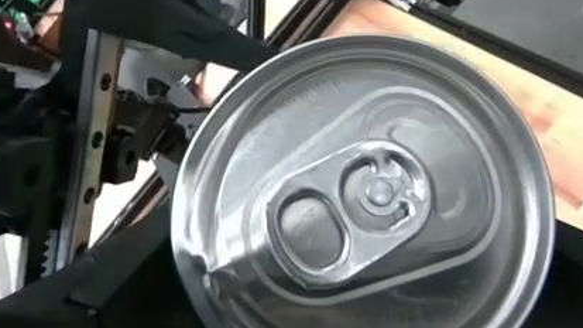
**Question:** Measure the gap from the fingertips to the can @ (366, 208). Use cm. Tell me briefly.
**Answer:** The can @ (366, 208) is located 3.4 centimetres from the end effector's fingertips.

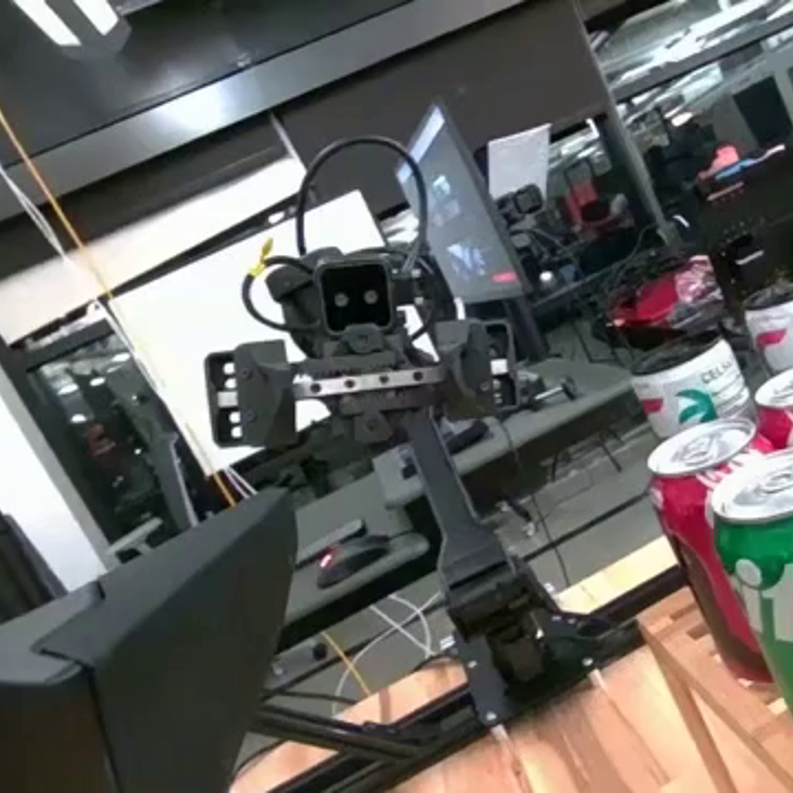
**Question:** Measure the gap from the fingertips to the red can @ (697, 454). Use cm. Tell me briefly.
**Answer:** The red can @ (697, 454) is located 24.6 centimetres from the end effector's fingertips.

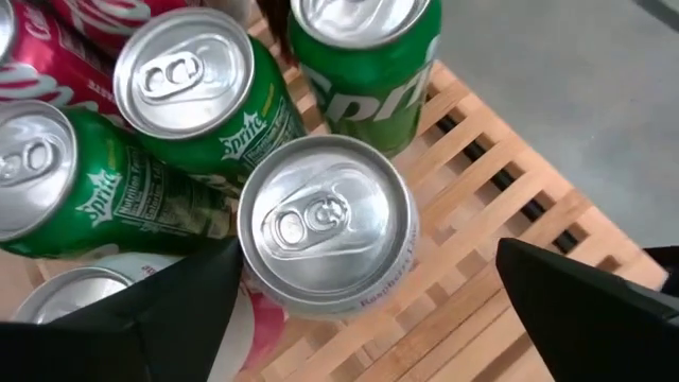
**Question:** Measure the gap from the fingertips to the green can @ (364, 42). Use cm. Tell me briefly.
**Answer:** The green can @ (364, 42) is located 7.4 centimetres from the end effector's fingertips.

